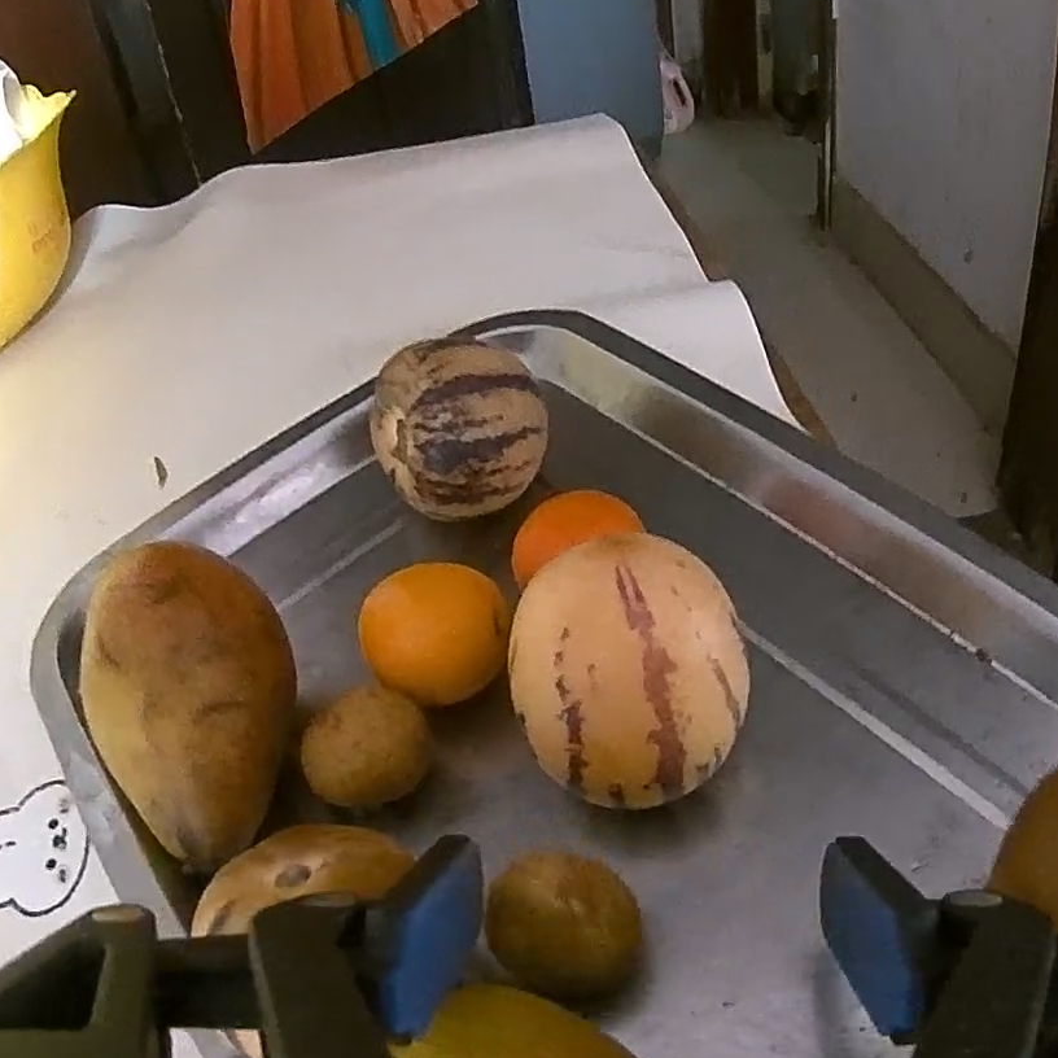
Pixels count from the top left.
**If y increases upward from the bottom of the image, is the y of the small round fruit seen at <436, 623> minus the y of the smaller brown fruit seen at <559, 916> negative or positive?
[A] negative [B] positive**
B

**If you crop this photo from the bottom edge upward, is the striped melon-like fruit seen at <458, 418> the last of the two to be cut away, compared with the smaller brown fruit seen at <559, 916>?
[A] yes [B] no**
A

